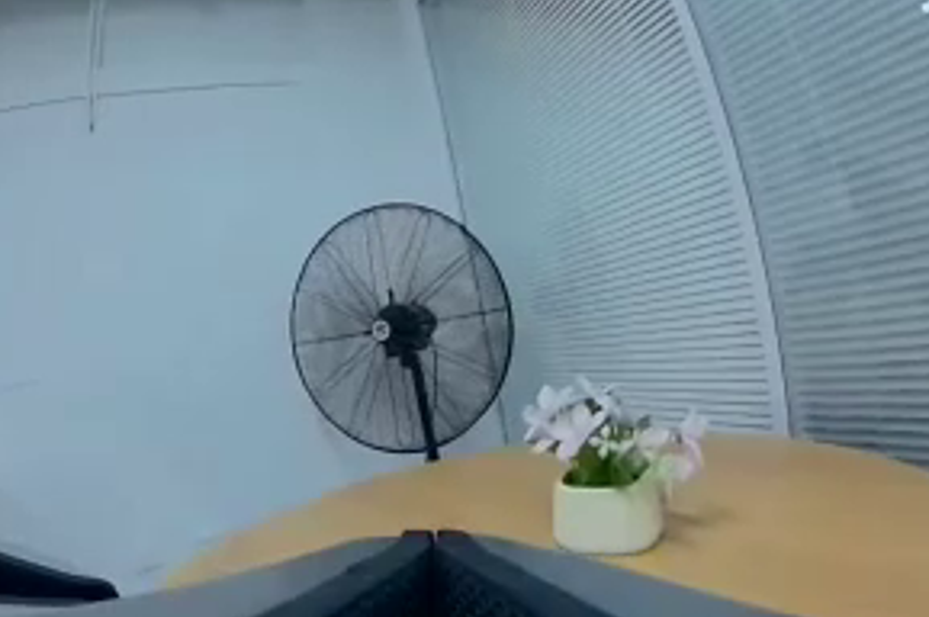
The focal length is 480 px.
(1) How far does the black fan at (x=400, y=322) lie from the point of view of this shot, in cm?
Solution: 150.5cm, roughly.
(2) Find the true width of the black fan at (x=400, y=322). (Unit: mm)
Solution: Close to 731mm.
